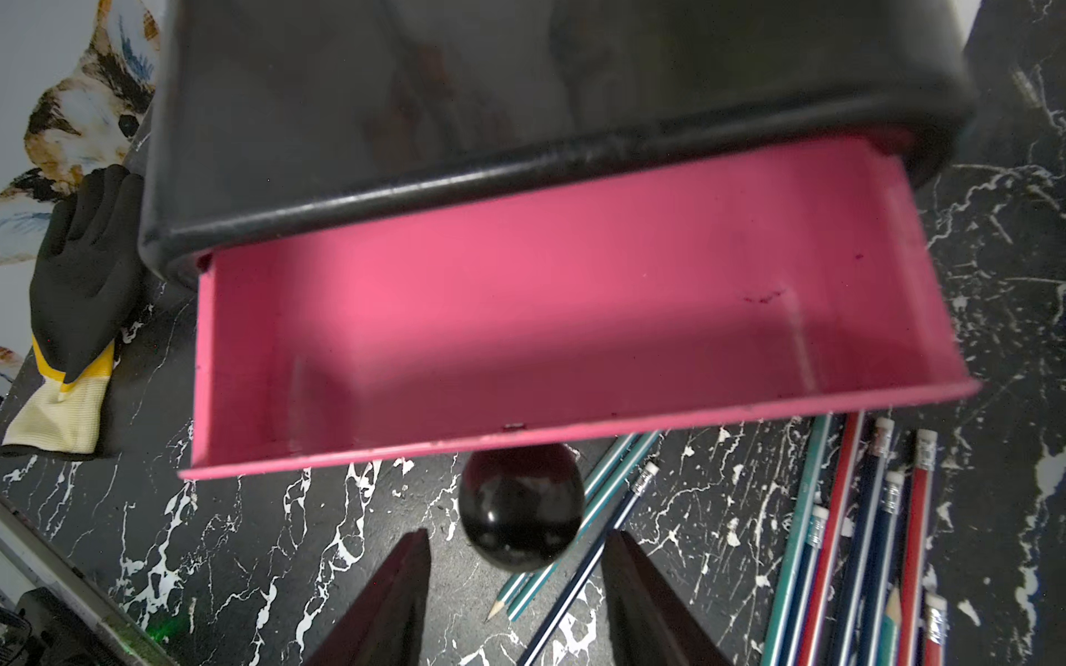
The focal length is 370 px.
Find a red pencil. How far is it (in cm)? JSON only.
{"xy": [927, 438], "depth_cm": 19.3}
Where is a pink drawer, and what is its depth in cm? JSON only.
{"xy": [716, 289], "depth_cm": 10.5}
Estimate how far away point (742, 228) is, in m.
0.104
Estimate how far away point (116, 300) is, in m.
0.294
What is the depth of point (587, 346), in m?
0.111
